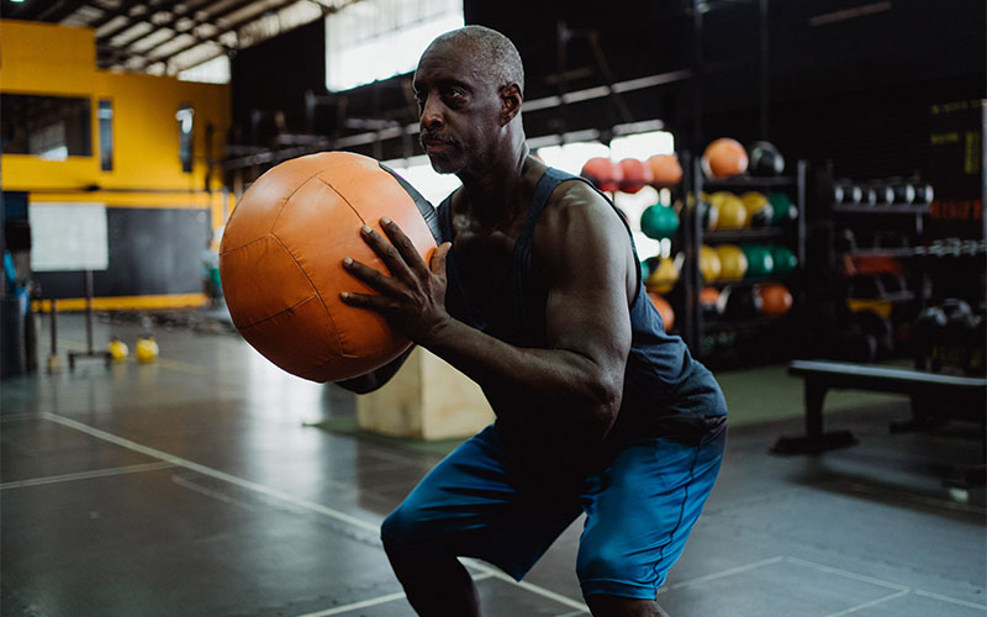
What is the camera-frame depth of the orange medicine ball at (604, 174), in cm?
741.0
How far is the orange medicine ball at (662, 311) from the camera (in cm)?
756.6
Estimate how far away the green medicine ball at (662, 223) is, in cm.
754.7
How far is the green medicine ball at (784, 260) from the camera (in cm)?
833.6
